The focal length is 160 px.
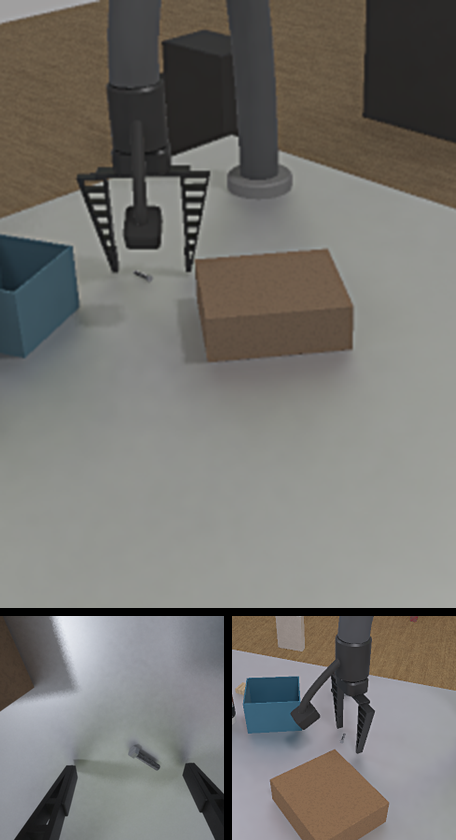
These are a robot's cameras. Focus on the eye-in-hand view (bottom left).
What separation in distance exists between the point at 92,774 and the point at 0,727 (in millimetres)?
72

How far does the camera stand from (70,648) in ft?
0.28

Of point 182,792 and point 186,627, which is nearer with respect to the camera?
point 186,627

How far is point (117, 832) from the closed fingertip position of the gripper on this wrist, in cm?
9.9

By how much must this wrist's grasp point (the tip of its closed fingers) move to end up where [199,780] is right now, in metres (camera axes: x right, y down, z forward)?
(0.042, 0.002, -0.018)

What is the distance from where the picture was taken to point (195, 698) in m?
0.10

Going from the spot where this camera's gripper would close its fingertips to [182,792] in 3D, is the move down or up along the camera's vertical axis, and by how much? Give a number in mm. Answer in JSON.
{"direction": "down", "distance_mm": 25}

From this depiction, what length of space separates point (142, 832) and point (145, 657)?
175mm

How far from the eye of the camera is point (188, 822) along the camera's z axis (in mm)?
166

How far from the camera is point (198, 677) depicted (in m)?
0.09

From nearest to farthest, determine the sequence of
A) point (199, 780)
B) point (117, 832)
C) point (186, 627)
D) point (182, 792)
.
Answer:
1. point (186, 627)
2. point (199, 780)
3. point (182, 792)
4. point (117, 832)

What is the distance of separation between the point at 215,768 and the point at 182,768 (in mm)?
26

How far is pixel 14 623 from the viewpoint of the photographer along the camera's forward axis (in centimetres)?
8.1

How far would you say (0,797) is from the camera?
150 mm

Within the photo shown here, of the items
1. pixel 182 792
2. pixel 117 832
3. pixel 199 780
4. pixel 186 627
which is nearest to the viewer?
pixel 186 627

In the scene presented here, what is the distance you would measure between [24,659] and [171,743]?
4.08 inches

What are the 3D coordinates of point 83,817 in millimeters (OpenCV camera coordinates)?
(-28, 89, 164)

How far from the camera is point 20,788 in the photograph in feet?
0.47

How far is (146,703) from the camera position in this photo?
0.10m

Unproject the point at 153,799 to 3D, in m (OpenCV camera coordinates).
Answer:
(0.038, 0.065, 0.148)

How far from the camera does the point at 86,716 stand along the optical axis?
0.347ft

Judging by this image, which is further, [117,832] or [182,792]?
[117,832]

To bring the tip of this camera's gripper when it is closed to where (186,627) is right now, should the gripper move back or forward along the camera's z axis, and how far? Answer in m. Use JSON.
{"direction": "back", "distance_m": 0.042}

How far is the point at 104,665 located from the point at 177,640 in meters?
0.04

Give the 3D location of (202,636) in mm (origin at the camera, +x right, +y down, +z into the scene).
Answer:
(46, -46, 80)

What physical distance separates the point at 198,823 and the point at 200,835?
24mm
